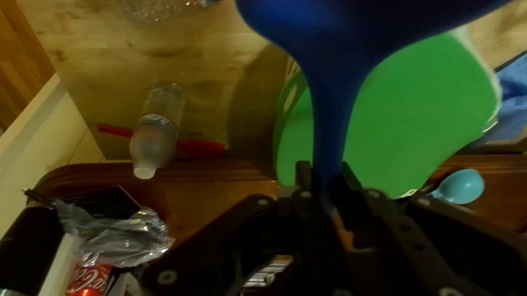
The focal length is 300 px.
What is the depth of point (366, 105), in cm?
31.4
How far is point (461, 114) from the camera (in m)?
0.328
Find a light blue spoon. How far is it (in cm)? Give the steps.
Position in the image: (461, 187)
Edge pixels: (448, 176), (465, 204)
Size in the image = √((465 − 448)² + (204 − 176)²) = 33 px
True size ≈ 5.9 cm
Depth = focal length × true size / size in the image = 300 × 5.9 / 33 = 53.6 cm
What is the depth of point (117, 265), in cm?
58.8
